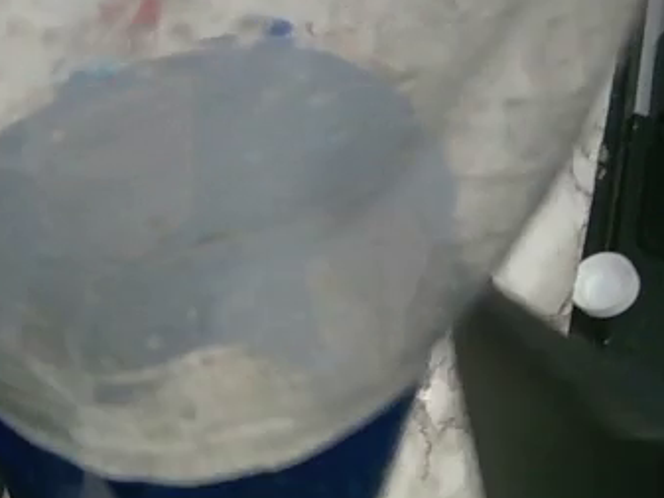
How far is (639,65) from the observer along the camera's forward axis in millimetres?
582

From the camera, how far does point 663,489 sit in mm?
73

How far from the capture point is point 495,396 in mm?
126

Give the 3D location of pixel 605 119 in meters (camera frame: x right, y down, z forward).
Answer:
(0.193, -0.093, 0.554)

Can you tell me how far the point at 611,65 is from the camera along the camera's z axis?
0.579 meters

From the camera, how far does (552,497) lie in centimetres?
10.1

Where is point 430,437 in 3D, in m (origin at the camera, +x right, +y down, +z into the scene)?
(0.053, 0.102, 0.432)

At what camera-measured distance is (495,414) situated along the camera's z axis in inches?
4.97

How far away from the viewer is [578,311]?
48.7 cm

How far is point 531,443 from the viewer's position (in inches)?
4.30

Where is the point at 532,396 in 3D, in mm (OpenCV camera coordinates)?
(27, 20, 107)

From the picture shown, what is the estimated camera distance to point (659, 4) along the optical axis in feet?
2.012
